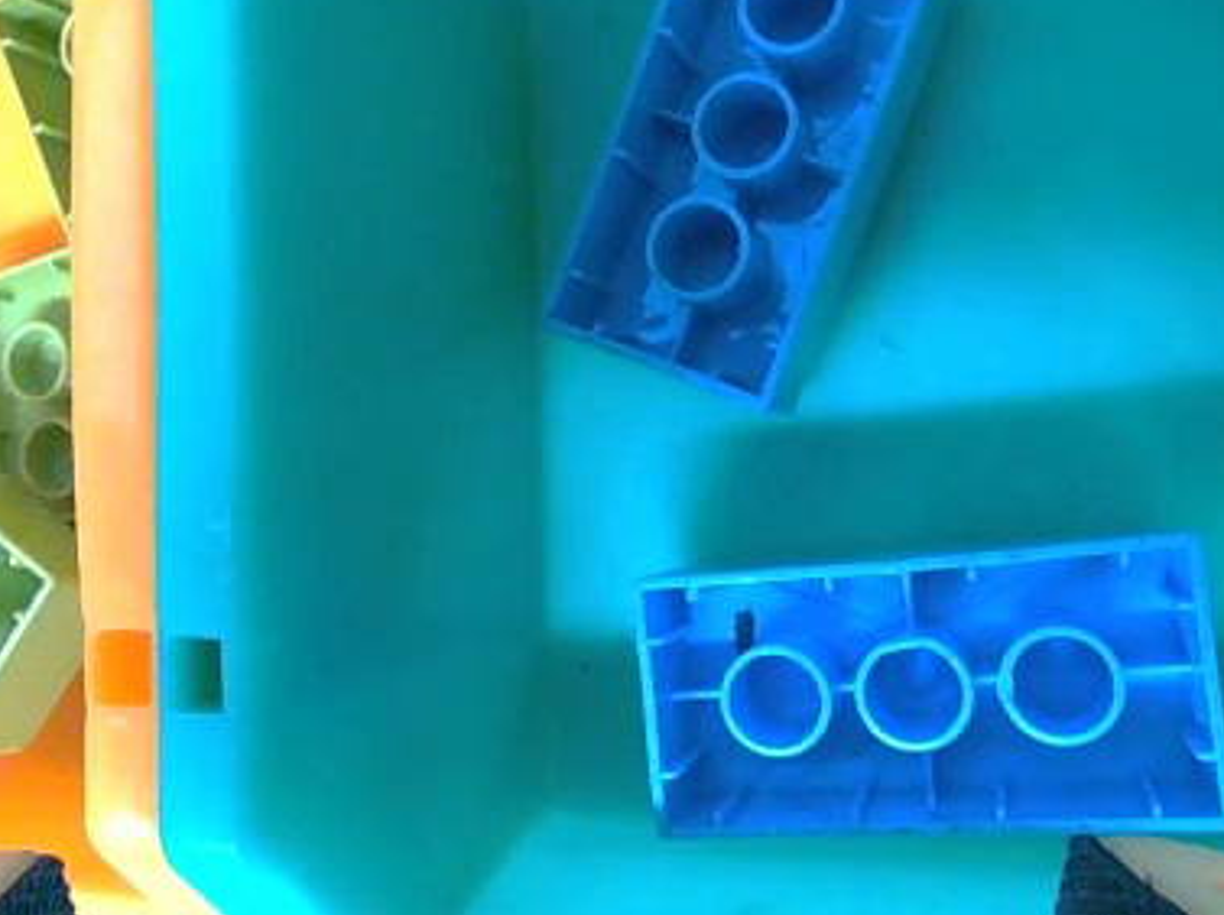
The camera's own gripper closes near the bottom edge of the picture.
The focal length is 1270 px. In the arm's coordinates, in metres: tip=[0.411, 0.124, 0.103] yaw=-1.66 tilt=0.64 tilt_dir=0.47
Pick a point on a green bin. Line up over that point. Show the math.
Green bin: at (349, 293)
Spot straight below the gripper: (752, 760)
Error right in the image ~ -0.032 m
Error up in the image ~ 0.052 m
Image right, in the arm's axes = (cos(yaw), sin(yaw)) = (cos(-1.66), sin(-1.66)) = (-0.089, -0.996)
Image up, in the arm's axes = (-sin(yaw), cos(yaw)) = (0.996, -0.089)
Move = error right * image right + error up * image up = -0.032 * (-0.089, -0.996) + 0.052 * (0.996, -0.089) = (0.055, 0.027) m
Target = tip + move = (0.411, 0.124) + (0.055, 0.027) = (0.466, 0.151) m
Length of the move = sqrt(0.055**2 + 0.027**2) = 0.061 m
Lined up before moving (within 0.02 m)? 0.061 >= 0.02, so no
